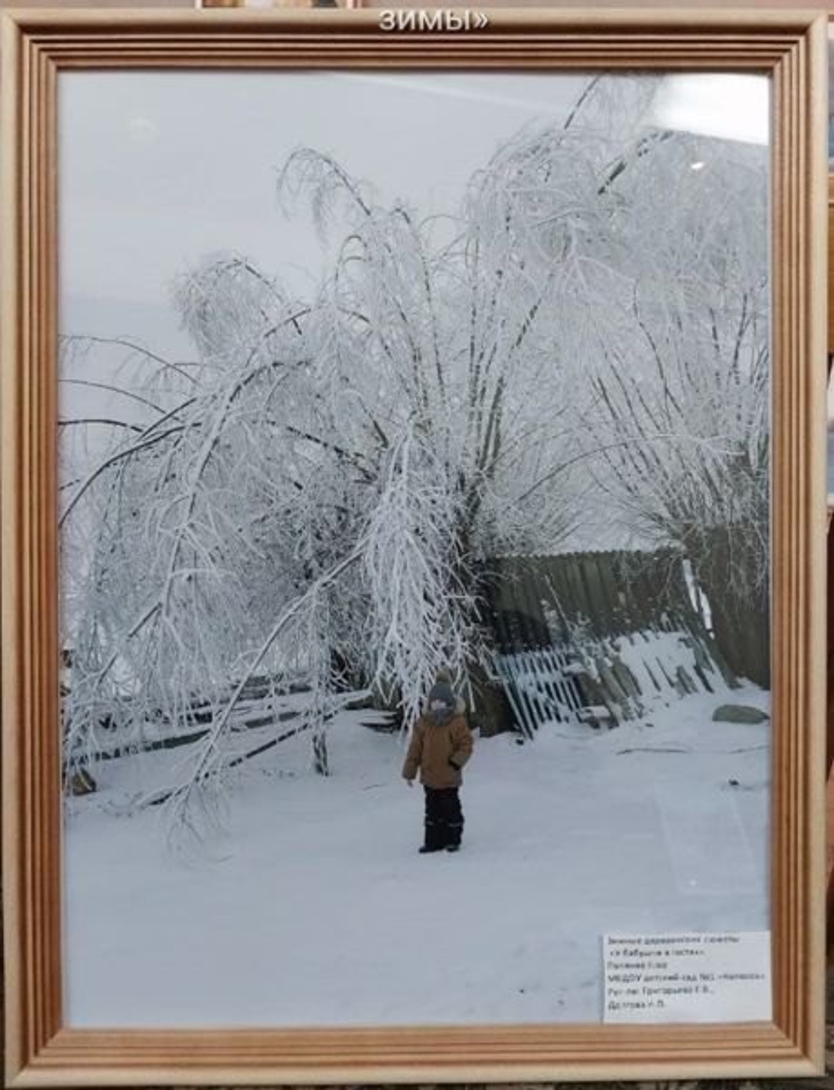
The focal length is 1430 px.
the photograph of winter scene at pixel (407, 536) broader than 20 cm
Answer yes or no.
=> yes
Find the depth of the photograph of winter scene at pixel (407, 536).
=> 59.8 cm
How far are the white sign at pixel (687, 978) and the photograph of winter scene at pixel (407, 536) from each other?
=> 21.9 cm
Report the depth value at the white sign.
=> 60.0 cm
